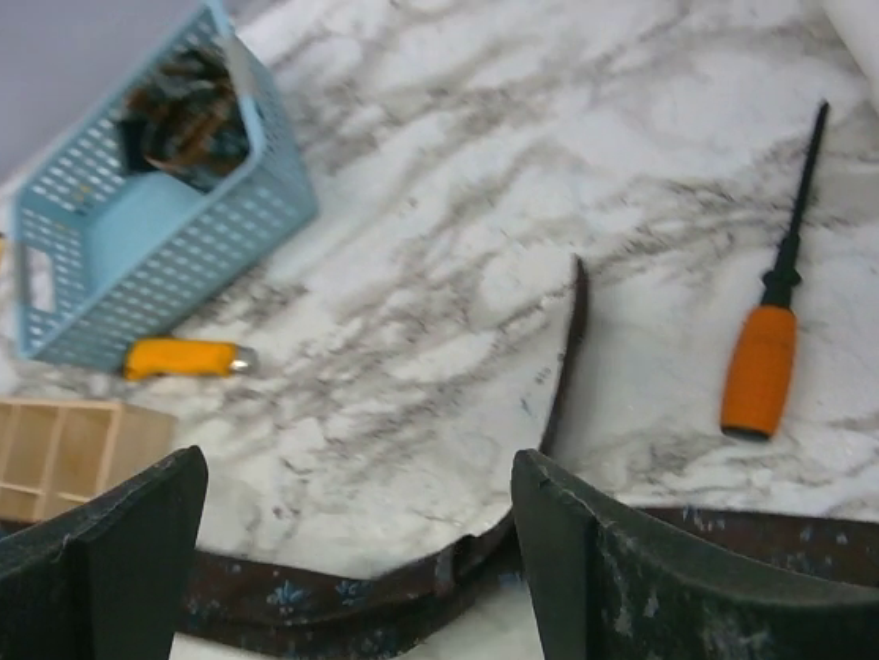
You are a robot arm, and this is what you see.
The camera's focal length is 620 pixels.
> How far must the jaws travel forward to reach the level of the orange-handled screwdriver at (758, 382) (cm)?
10.3
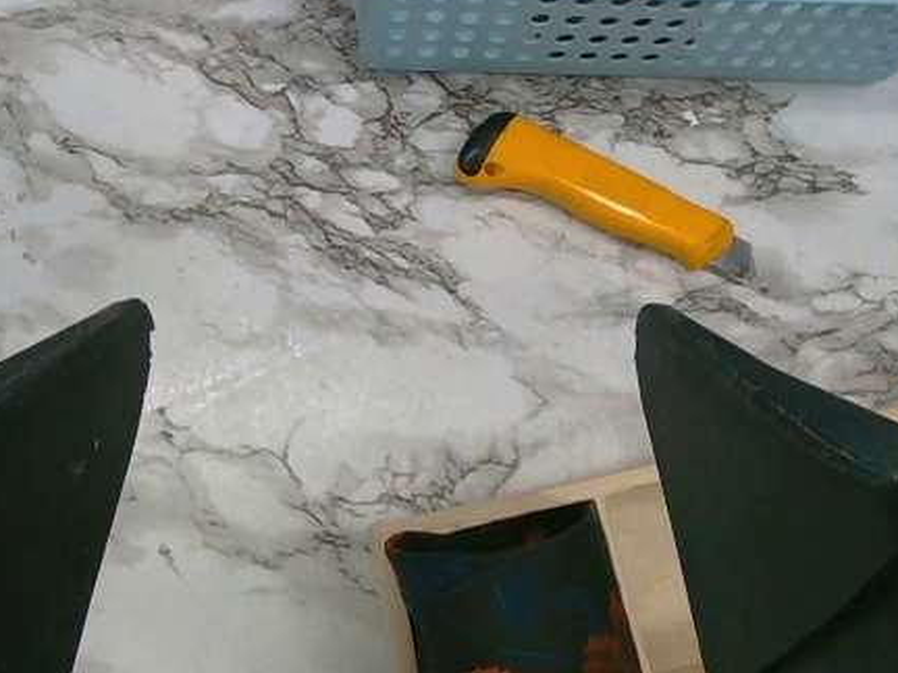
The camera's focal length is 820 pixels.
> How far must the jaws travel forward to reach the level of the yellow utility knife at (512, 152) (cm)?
17.1
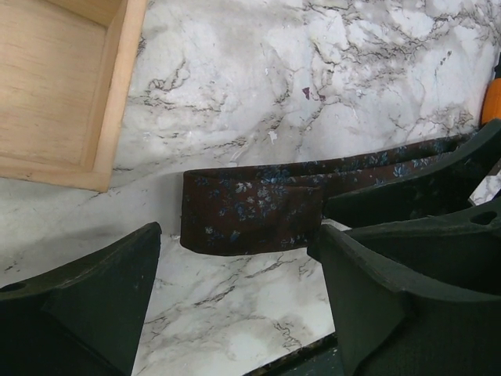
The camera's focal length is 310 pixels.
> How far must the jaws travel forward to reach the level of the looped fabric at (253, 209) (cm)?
1.2
